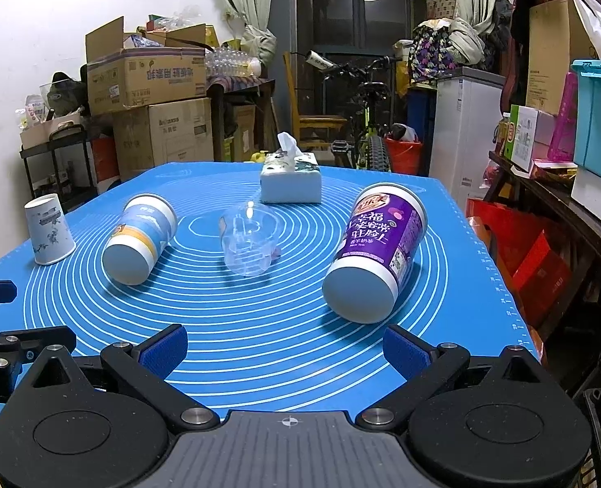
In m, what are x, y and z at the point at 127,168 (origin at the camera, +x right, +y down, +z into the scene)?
(-0.707, -0.321, 1.095)

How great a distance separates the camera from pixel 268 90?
6.055ft

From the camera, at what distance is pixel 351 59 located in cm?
265.4

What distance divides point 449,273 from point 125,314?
317 millimetres

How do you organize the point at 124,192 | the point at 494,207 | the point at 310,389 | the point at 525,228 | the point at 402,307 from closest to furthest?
1. the point at 310,389
2. the point at 402,307
3. the point at 124,192
4. the point at 525,228
5. the point at 494,207

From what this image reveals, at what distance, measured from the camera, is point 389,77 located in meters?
2.275

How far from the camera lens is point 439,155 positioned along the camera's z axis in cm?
164.0

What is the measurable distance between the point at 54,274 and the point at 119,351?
0.311m

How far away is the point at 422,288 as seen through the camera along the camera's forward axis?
272 millimetres

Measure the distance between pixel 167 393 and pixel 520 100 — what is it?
4.500 ft

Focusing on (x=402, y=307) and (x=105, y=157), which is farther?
(x=105, y=157)

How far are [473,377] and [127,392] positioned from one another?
0.103 m

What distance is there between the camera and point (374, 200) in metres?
0.272

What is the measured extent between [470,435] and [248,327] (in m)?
0.200

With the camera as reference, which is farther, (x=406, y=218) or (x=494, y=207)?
(x=494, y=207)

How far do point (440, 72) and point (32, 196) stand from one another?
2.378m

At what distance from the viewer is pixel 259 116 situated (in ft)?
6.107

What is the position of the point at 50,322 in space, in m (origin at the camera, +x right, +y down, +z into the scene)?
(-0.233, 0.071, 0.209)

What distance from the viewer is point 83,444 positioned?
0.120 feet

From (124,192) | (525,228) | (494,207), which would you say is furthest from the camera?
(494,207)

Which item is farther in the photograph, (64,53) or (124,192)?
(64,53)

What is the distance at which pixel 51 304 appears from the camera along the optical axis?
231mm

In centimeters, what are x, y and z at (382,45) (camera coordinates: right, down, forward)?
(85.2, -202.4, 257.1)
